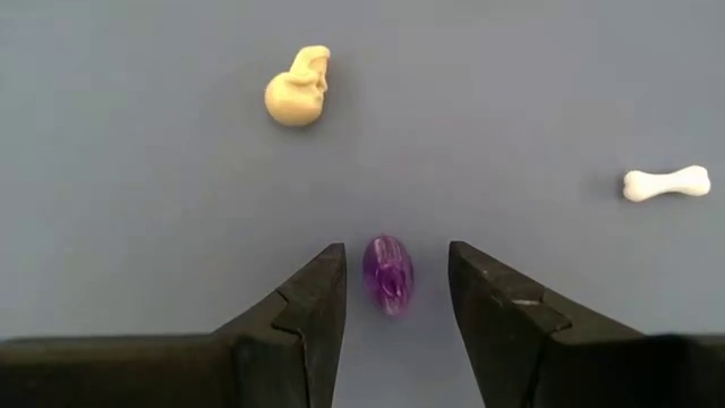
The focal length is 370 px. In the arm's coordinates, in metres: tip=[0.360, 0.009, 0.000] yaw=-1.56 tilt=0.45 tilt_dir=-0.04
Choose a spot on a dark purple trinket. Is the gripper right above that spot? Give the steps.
Dark purple trinket: pixel (386, 273)
Spot straight below the gripper: (396, 265)
Error right in the picture ≈ -0.004 m
Error up in the picture ≈ -0.002 m
Picture right, in the arm's axes = (cos(yaw), sin(yaw)) = (cos(-1.56), sin(-1.56)) = (0.011, -1.000)
Picture up, in the arm's axes = (-sin(yaw), cos(yaw)) = (1.000, 0.011)
Move = error right × picture right + error up × picture up = -0.004 × (0.011, -1.000) + (-0.002) × (1.000, 0.011) = (-0.002, 0.004) m
Target = tip + move = (0.360, 0.009) + (-0.002, 0.004) = (0.358, 0.013) m
Distance to move = √((-0.002)² + 0.004²) = 0.004 m
Lined up (within 0.02 m)? 0.004 < 0.02, so yes
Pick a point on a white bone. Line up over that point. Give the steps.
White bone: pixel (665, 183)
Spot straight below the gripper: (396, 265)
Error right in the picture ≈ 0.082 m
Error up in the picture ≈ 0.025 m
Picture right, in the arm's axes = (cos(yaw), sin(yaw)) = (cos(-1.56), sin(-1.56)) = (0.011, -1.000)
Picture up, in the arm's axes = (-sin(yaw), cos(yaw)) = (1.000, 0.011)
Move = error right × picture right + error up × picture up = 0.082 × (0.011, -1.000) + 0.025 × (1.000, 0.011) = (0.026, -0.082) m
Target = tip + move = (0.360, 0.009) + (0.026, -0.082) = (0.386, -0.073) m
Distance to move = √(0.026² + (-0.082)²) = 0.086 m
Lined up before the move (within 0.02 m)? 0.086 ≥ 0.02, so no
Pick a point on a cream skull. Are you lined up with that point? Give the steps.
Cream skull: pixel (297, 87)
Spot straight below the gripper: (396, 265)
Error right in the picture ≈ -0.028 m
Error up in the picture ≈ 0.048 m
Picture right, in the arm's axes = (cos(yaw), sin(yaw)) = (cos(-1.56), sin(-1.56)) = (0.011, -1.000)
Picture up, in the arm's axes = (-sin(yaw), cos(yaw)) = (1.000, 0.011)
Move = error right × picture right + error up × picture up = -0.028 × (0.011, -1.000) + 0.048 × (1.000, 0.011) = (0.048, 0.029) m
Target = tip + move = (0.360, 0.009) + (0.048, 0.029) = (0.408, 0.038) m
Distance to move = √(0.048² + 0.029²) = 0.056 m
Lined up (within 0.02 m)? 0.056 ≥ 0.02, so no
